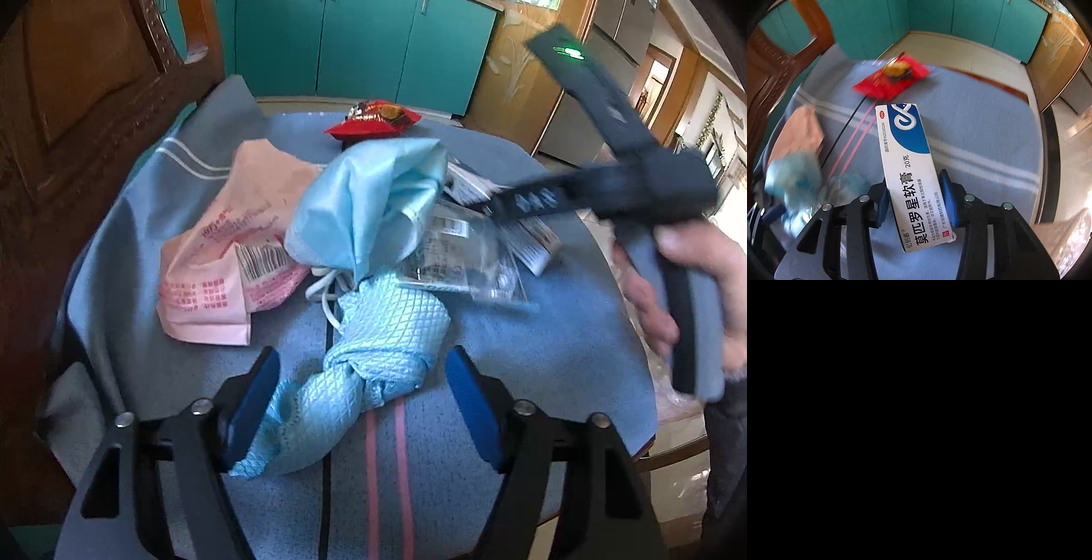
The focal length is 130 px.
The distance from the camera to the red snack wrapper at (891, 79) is 15.0 cm.
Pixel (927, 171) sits 11.0 cm from the camera.
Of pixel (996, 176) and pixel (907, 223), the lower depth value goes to pixel (907, 223).
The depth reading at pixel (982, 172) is 12.3 cm.
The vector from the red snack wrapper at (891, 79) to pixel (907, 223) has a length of 15.4 cm.
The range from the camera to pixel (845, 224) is 6.5 cm.
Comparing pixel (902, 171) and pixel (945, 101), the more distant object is pixel (945, 101).
